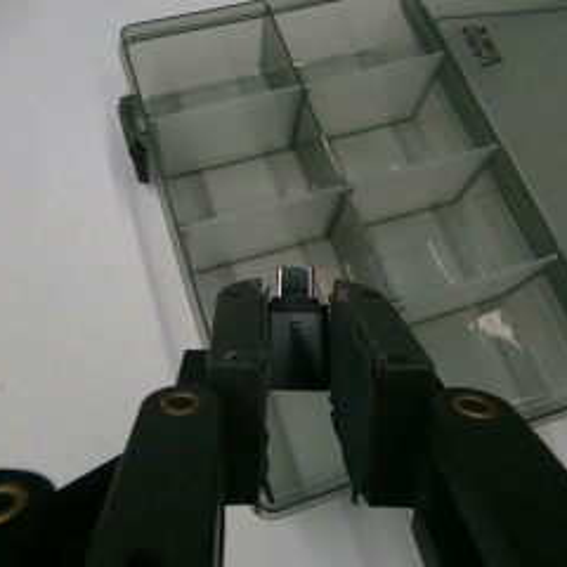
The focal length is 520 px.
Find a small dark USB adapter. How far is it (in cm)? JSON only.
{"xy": [296, 313], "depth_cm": 9.2}
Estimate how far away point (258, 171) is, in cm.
23.9
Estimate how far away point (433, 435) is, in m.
0.065
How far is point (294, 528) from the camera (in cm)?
18.7
